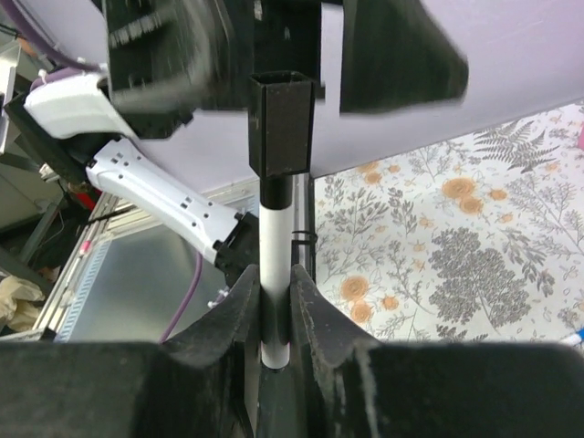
How far is the point at (x=406, y=20) from where the picture was taken? (Unit: meters) No need to be exact. Tell me briefly.
The point at (x=406, y=20) sits about 0.14 meters away.

what is distance of the point at (x=541, y=192) to the camera
(Unit: meters) No need to be exact. Tell me briefly.
Looks like 0.54 meters.

Need depth of the point at (x=226, y=349) from the camera. (Unit: meters) No need to be exact. Tell me briefly.
About 0.07 meters.

For this image, determine the depth of the point at (x=561, y=195). (Unit: meters) No need to be exact. Tell me briefly.
0.52 meters from the camera.

Of the point at (x=570, y=106) and the point at (x=376, y=325), which is a longer way from the camera? Tell me briefly.
I'd go with the point at (x=570, y=106).

